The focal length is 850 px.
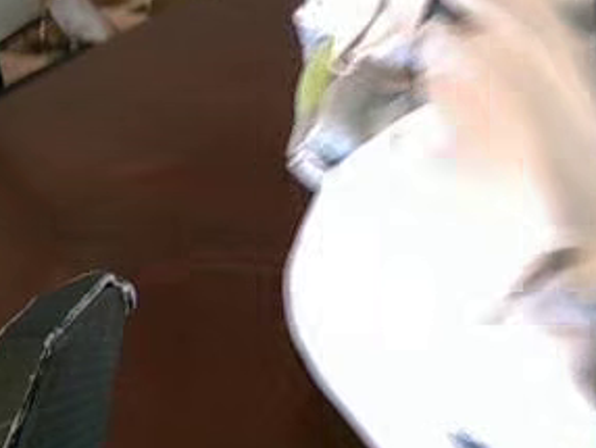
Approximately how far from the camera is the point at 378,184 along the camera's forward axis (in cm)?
21.3

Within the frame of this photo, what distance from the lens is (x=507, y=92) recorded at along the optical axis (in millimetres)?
217

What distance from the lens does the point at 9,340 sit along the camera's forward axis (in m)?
0.089

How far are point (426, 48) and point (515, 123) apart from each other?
0.061 meters

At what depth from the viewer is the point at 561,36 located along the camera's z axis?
0.828 feet

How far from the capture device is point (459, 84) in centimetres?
22.2

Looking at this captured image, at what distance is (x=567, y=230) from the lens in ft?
0.586

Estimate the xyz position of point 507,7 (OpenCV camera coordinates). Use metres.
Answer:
(0.066, -0.068, 0.264)

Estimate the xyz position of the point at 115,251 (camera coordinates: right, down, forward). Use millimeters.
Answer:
(-85, 12, 402)

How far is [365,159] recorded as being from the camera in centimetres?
22.4

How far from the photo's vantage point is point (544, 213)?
182mm
